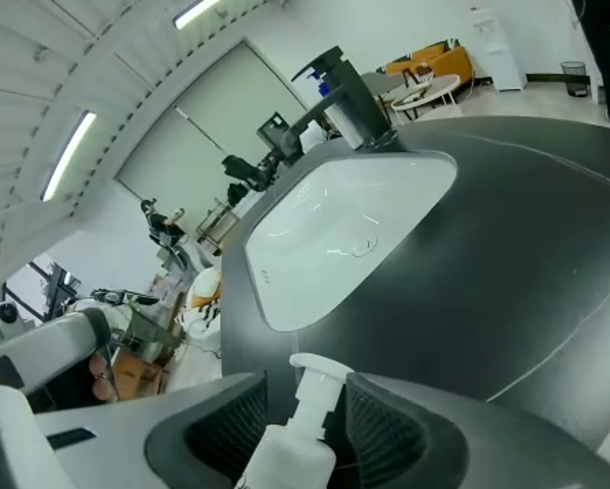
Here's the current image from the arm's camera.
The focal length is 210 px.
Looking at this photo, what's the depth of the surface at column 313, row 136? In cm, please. ~247.5 centimeters
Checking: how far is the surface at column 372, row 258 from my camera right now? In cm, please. ~40.4 centimeters
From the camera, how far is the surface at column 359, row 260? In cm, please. ~42.5 centimeters
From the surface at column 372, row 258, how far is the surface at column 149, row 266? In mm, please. ~4700 millimeters
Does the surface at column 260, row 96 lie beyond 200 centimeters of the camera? yes
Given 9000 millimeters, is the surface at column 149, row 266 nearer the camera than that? yes
